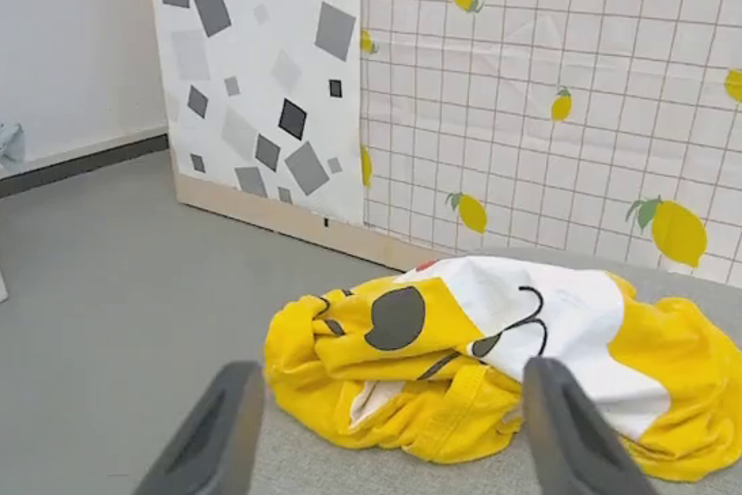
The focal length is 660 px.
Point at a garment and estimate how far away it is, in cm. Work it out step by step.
Pixel: (401, 352)
Edges: (505, 446), (519, 261)
Apparent size = sqrt((519 - 505)^2 + (446 - 261)^2) = 186 px
Physical size: about 9.3 cm
Depth = focal length * physical size / apparent size = 660 * 9.3 / 186 = 33.0 cm
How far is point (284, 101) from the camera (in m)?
1.267
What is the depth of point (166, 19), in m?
1.335
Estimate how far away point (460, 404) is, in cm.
30.5
